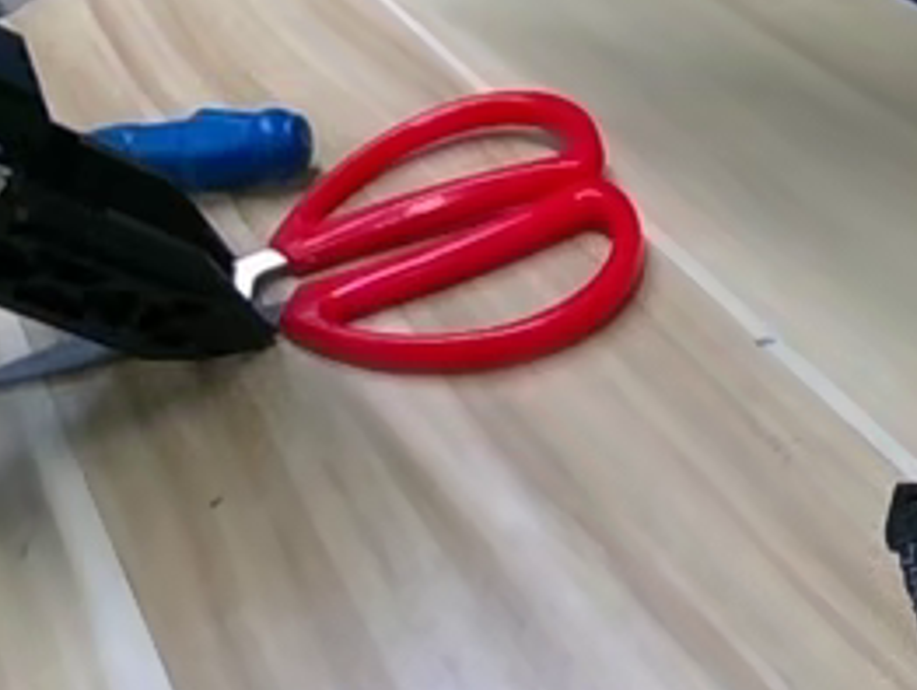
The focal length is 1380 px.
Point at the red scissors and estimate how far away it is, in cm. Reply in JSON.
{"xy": [442, 236], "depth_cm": 34.1}
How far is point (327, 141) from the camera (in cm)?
39.4
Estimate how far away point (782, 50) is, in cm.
36.2
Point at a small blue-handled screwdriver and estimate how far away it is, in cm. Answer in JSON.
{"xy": [211, 148], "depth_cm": 37.5}
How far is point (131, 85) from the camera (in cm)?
44.3
